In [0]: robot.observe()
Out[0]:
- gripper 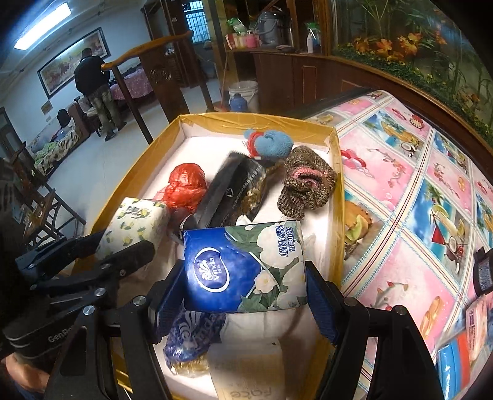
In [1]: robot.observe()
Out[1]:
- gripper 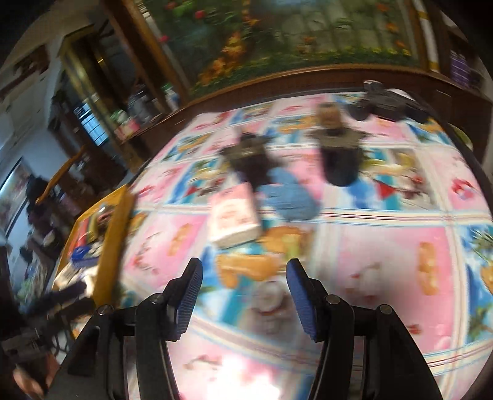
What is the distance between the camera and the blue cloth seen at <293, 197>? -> approx. 0.177m
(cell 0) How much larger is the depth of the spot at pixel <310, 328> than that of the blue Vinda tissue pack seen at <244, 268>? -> approx. 0.023m
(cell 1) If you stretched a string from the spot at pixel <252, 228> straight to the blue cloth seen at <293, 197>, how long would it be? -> approx. 0.052m
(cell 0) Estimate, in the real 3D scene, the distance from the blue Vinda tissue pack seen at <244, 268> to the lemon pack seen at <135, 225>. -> approx. 0.109m
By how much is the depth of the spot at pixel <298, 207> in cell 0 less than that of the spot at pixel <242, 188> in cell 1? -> 0.074m
